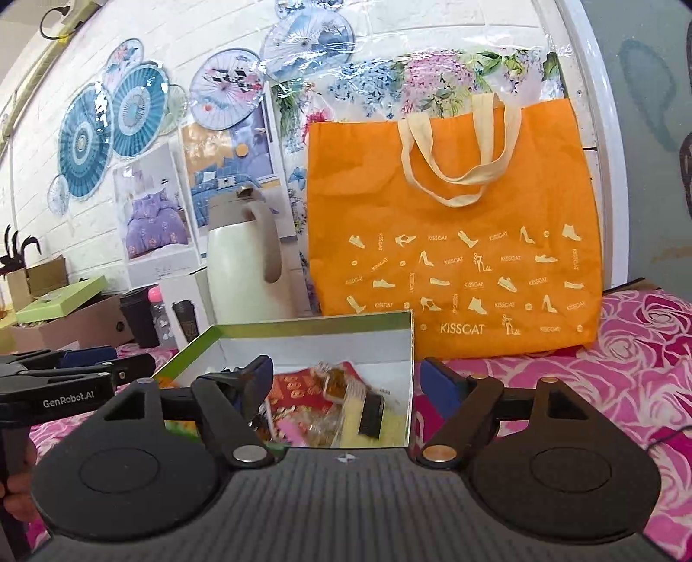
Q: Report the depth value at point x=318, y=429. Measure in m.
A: About 0.234 m.
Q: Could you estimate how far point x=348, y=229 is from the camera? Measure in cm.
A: About 42.6 cm.
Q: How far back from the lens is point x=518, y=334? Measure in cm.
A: About 31.9 cm.
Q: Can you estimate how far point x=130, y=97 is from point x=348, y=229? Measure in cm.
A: About 59.9 cm.
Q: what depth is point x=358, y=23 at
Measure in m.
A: About 0.402 m.
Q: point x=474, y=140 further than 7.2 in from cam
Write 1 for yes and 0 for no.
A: 1
